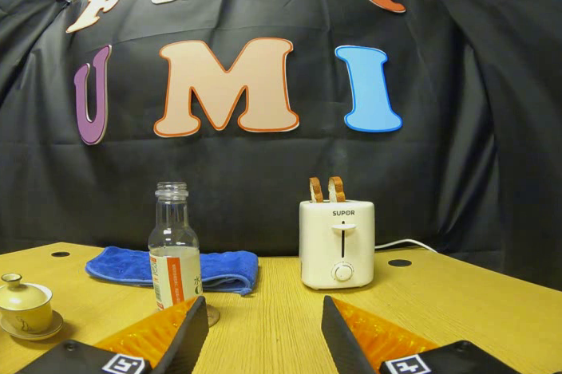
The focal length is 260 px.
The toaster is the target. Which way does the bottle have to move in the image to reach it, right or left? Right.
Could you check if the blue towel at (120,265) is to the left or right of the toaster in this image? Left.
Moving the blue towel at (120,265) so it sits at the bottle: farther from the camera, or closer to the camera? Closer.
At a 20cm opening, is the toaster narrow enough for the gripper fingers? Yes.
